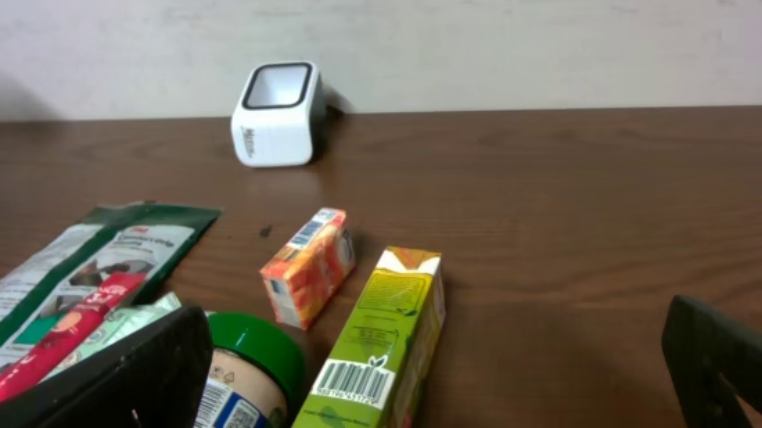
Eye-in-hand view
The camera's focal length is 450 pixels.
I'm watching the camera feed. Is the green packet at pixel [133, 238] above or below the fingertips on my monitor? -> above
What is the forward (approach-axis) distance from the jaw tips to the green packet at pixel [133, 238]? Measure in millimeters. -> about 253 mm
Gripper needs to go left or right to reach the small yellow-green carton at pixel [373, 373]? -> left
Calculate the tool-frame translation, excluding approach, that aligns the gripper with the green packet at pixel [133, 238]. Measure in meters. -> 0.256 m left / 0.137 m down
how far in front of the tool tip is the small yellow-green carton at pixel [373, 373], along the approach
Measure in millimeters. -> about 81 mm
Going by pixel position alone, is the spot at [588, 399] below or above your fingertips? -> below
